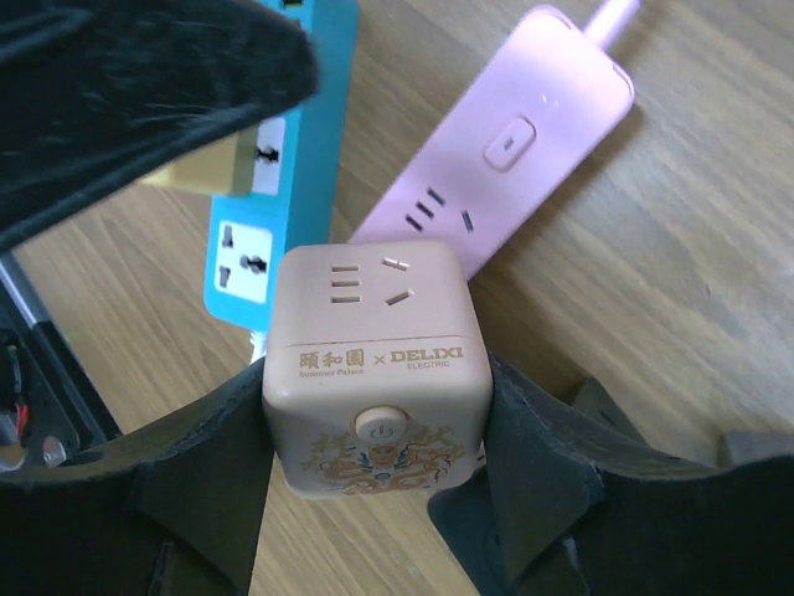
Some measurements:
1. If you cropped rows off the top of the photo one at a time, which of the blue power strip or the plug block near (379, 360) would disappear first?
The blue power strip.
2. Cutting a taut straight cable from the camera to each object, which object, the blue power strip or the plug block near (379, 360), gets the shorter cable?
The plug block.
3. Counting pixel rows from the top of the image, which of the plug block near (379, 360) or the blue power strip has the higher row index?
The plug block.
